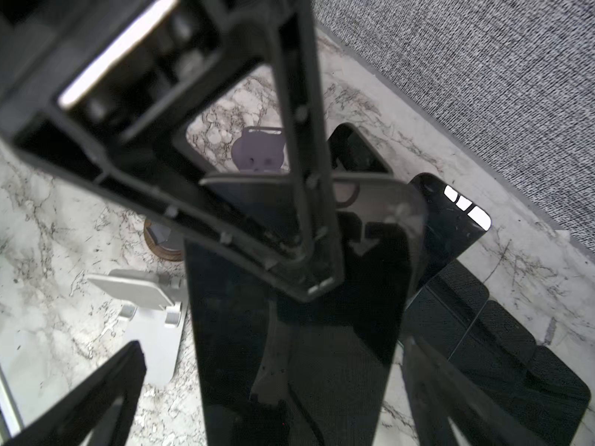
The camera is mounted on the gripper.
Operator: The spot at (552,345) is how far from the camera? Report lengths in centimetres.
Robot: 39.3 cm
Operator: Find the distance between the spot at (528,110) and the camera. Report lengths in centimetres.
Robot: 43.8 cm
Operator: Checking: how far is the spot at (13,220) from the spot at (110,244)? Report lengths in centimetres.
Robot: 13.8 cm
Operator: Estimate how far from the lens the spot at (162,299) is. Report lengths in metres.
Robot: 0.232 m
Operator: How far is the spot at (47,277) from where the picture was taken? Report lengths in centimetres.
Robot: 28.2 cm
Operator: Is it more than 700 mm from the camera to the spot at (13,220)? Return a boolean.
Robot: false
